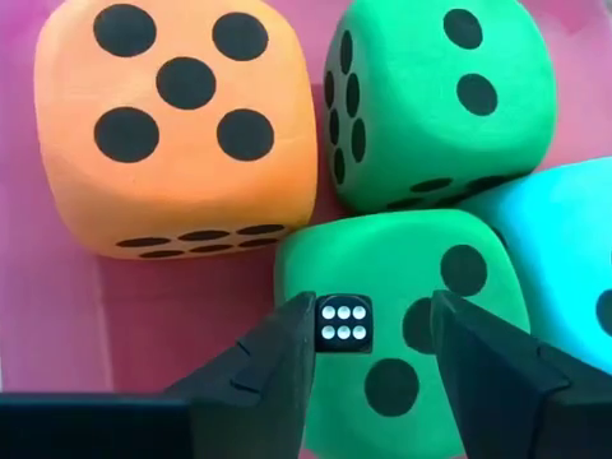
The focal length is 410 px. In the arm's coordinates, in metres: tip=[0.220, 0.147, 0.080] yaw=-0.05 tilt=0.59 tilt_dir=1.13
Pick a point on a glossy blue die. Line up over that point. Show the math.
Glossy blue die: pixel (589, 221)
Spot straight below the gripper: (378, 305)
Error right in the image ≈ 0.090 m
Error up in the image ≈ 0.032 m
Image right, in the arm's axes = (cos(yaw), sin(yaw)) = (cos(-0.05), sin(-0.05)) = (0.999, -0.050)
Image up, in the arm's axes = (-sin(yaw), cos(yaw)) = (0.050, 0.999)
Move = error right · image right + error up · image up = 0.090 · (0.999, -0.050) + 0.032 · (0.050, 0.999) = (0.092, 0.027) m
Goal = tip + move = (0.220, 0.147) + (0.092, 0.027) = (0.312, 0.174) m
Distance to move = √(0.092² + 0.027²) = 0.096 m
Lined up already (within 0.02 m)? 0.096 ≥ 0.02, so no
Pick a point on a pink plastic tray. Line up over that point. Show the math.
Pink plastic tray: pixel (114, 324)
Spot straight below the gripper: (378, 305)
Error right in the image ≈ -0.087 m
Error up in the image ≈ -0.006 m
Image right, in the arm's axes = (cos(yaw), sin(yaw)) = (cos(-0.05), sin(-0.05)) = (0.999, -0.050)
Image up, in the arm's axes = (-sin(yaw), cos(yaw)) = (0.050, 0.999)
Move = error right · image right + error up · image up = -0.087 · (0.999, -0.050) + (-0.006) · (0.050, 0.999) = (-0.087, -0.002) m
Goal = tip + move = (0.220, 0.147) + (-0.087, -0.002) = (0.133, 0.145) m
Distance to move = √((-0.087)² + (-0.002)²) = 0.087 m
Lined up already (within 0.02 m)? 0.087 ≥ 0.02, so no
